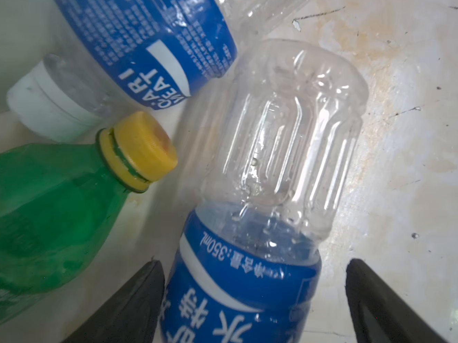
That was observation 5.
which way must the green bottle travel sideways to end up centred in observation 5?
right
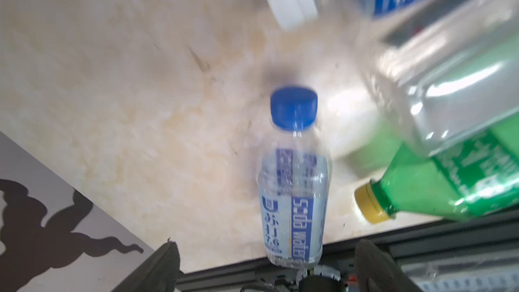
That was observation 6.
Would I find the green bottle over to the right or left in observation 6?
right
